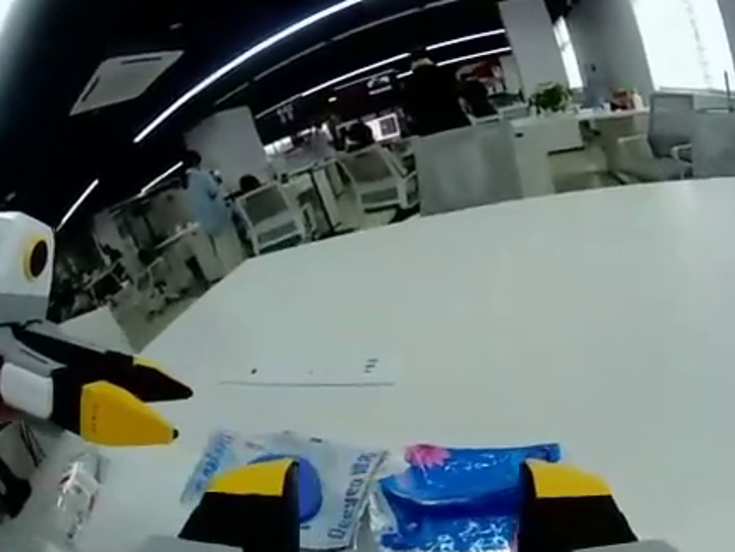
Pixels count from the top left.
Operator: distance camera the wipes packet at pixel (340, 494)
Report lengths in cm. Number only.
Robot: 25.3
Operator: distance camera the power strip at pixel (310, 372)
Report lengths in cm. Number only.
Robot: 46.6
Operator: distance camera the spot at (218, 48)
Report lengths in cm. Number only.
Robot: 330.6
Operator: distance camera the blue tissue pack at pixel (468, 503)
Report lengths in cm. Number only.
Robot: 20.4
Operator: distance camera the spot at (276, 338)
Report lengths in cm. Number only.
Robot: 59.1
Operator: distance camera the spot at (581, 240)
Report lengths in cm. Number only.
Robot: 53.0
